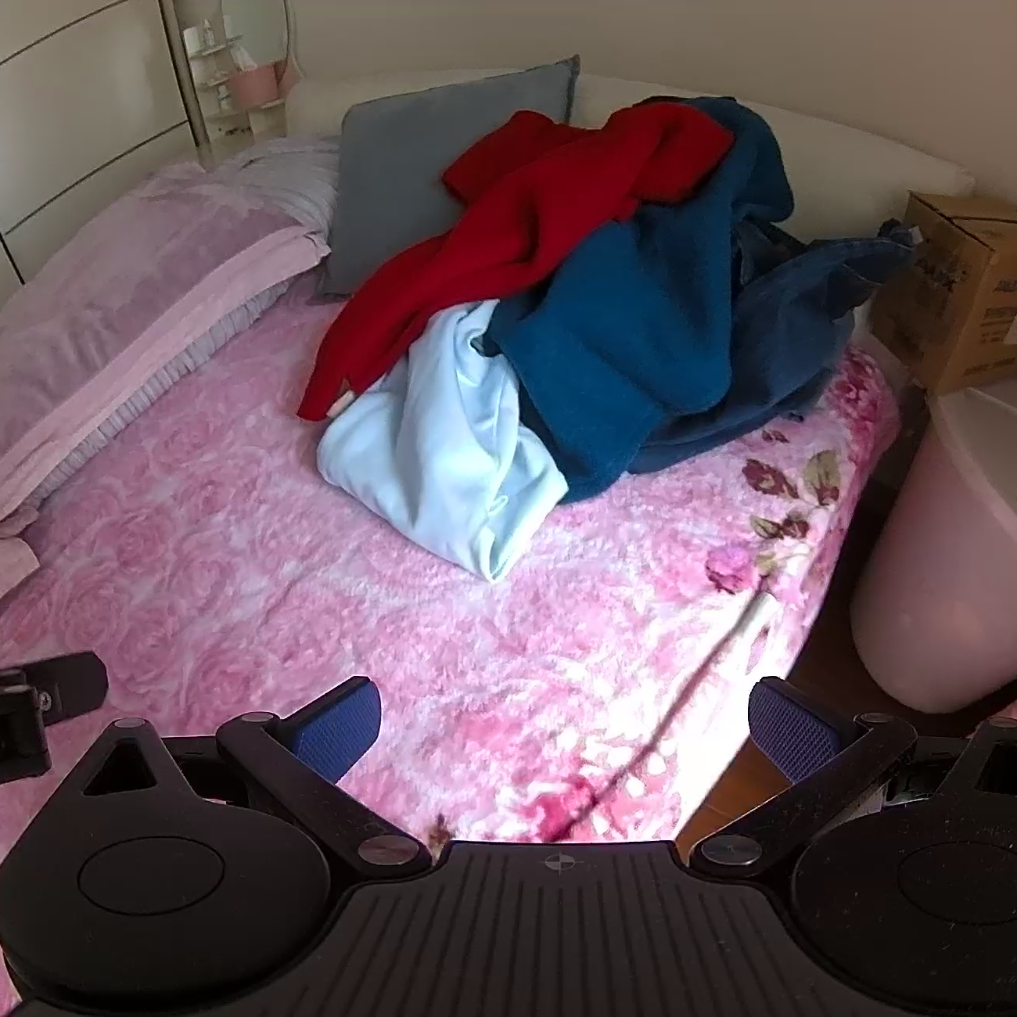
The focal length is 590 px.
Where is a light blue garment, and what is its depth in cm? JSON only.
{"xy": [444, 454], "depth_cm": 50.6}
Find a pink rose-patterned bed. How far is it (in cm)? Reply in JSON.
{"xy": [264, 564], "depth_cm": 56.0}
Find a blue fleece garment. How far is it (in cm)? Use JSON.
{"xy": [640, 337], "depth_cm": 52.3}
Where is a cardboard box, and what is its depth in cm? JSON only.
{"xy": [984, 290], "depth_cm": 46.8}
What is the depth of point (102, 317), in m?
0.61
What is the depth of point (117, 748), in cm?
6.8
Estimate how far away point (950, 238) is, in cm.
47.2
